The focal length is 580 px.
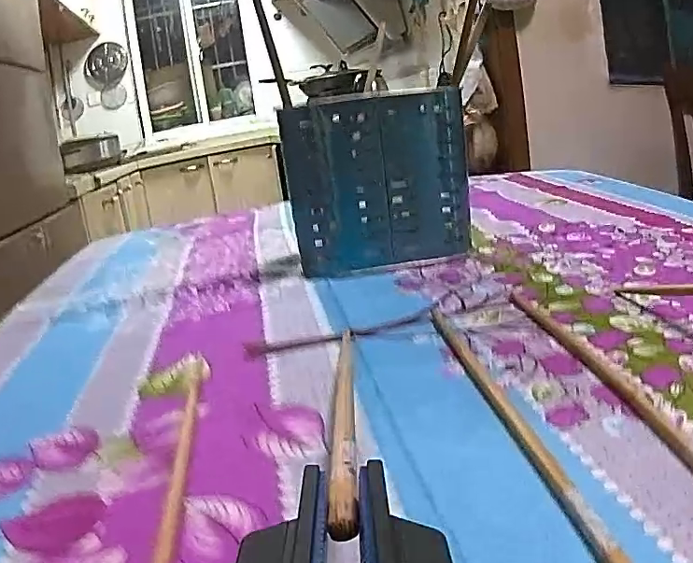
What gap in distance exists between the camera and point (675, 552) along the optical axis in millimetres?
147

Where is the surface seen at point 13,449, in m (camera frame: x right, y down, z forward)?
(-0.178, 0.086, 0.260)

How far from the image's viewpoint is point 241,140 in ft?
10.36

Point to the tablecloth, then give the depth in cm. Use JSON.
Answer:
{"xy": [118, 291], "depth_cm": 51.8}

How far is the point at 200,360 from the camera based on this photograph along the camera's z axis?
0.34m

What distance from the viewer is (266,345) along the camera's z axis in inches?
13.84

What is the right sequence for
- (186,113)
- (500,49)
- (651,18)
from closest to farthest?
(500,49) < (651,18) < (186,113)

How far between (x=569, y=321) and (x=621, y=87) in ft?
5.79

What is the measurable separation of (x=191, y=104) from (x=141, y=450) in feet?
11.88

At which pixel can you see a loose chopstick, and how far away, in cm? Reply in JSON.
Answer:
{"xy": [178, 487], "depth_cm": 21.6}

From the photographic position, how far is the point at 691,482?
176 mm

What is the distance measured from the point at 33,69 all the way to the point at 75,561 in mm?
1305

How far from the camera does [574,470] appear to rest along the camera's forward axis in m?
0.20

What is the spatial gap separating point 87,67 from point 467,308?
11.729ft

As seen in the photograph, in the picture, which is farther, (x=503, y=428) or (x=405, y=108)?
(x=405, y=108)

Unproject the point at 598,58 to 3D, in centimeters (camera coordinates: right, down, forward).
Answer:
(82.9, -75.3, 168.1)

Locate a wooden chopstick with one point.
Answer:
[342, 431]

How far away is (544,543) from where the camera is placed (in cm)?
16.5

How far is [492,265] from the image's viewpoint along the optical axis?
44.4 cm

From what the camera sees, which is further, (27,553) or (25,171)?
(25,171)

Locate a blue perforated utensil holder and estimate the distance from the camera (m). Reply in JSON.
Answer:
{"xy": [374, 193], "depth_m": 0.447}
